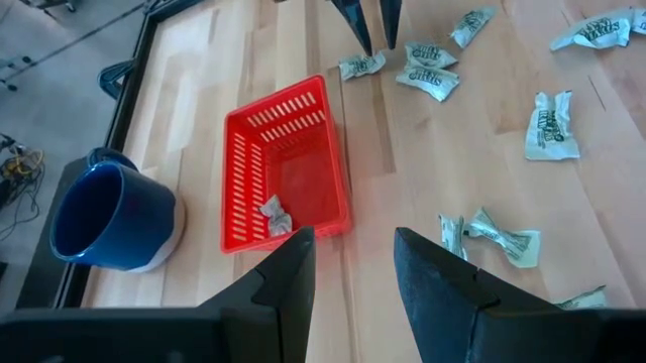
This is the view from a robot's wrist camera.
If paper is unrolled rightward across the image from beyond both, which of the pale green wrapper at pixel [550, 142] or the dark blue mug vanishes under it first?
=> The dark blue mug
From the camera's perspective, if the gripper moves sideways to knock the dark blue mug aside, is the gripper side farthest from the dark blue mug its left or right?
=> Right
